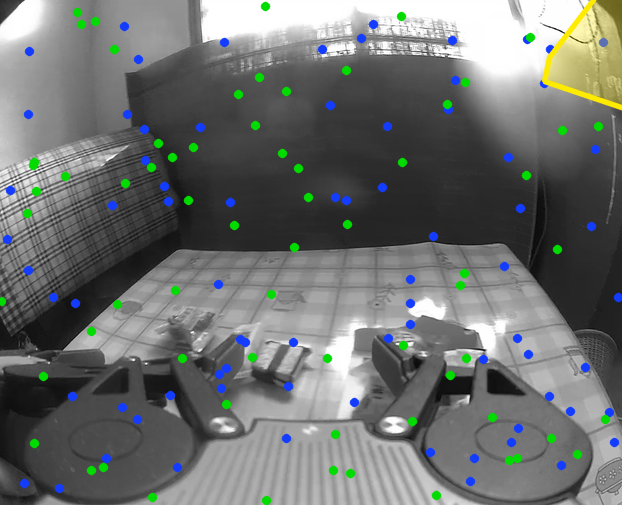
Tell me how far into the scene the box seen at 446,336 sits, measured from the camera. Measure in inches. approximately 11.9 inches
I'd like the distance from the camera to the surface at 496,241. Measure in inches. approximately 34.9 inches
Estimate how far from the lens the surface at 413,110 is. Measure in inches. approximately 31.5 inches
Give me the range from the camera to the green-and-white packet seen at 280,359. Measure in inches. approximately 12.5 inches
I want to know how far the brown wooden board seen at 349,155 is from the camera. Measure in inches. approximately 35.8 inches
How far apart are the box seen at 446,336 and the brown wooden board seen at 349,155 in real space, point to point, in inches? approximately 30.1 inches
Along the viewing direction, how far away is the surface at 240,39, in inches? approximately 31.5 inches
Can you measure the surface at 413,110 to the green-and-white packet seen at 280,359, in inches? approximately 34.5 inches
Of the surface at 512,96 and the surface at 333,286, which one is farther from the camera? the surface at 512,96
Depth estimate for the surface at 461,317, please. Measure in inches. approximately 14.5 inches
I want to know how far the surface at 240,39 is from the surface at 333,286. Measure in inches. approximately 39.1 inches
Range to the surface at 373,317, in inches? approximately 15.8 inches
